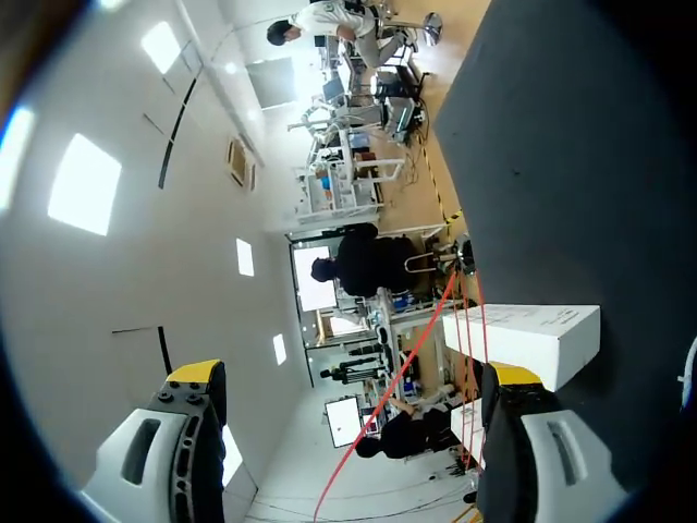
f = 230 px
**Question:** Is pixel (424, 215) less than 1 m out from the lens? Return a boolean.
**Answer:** False

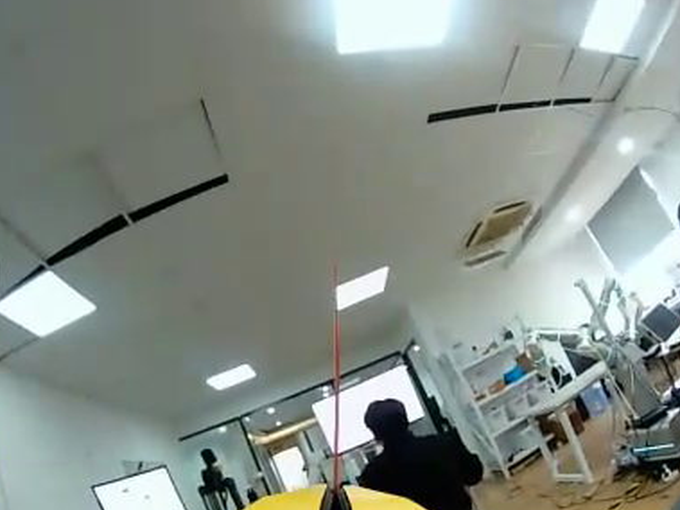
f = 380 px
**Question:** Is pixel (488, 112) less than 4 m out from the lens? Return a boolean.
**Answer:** True

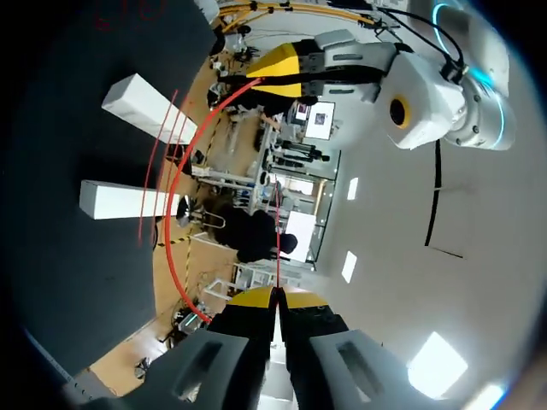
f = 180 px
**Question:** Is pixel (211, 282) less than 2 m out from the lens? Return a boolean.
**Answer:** False

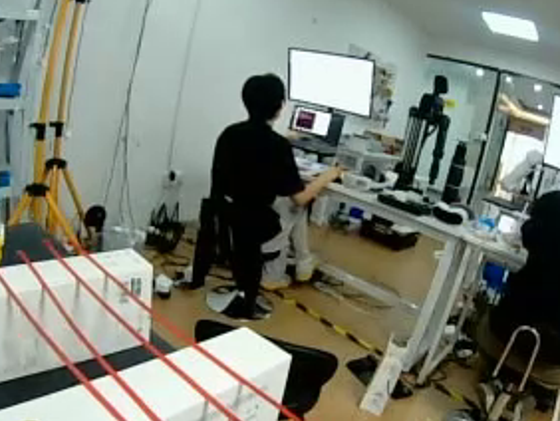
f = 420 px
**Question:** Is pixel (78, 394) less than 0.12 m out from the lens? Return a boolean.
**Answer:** False

